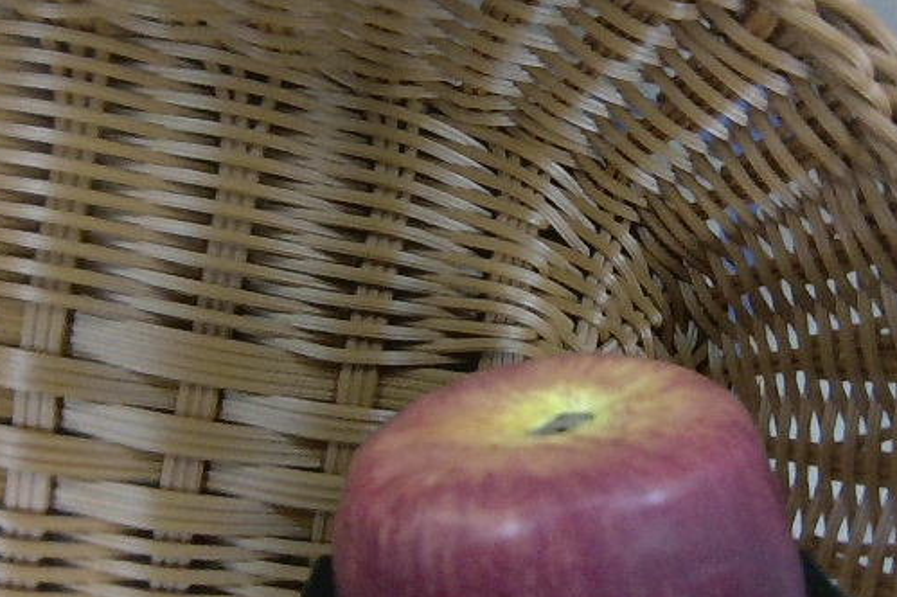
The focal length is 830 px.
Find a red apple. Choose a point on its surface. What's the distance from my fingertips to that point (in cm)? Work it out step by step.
Where the fingertips would meet: at (560, 589), depth ~ 16.0 cm
Red apple: at (563, 542), depth ~ 11.7 cm
Ahead = object depth - fingertip depth = 11.7 - 16.0 = -4.3 cm
Right of the fingertips ~ -0.3 cm
Down from the fingertips ~ -2.2 cm
Total distance = sqrt(ahead**2 + right**2 + down**2) = sqrt((-4.3)**2 + (-0.3)**2 + (-2.2)**2) = 4.8 cm
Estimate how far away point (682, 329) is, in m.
0.213
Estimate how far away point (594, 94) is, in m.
0.184
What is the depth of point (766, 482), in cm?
13.7
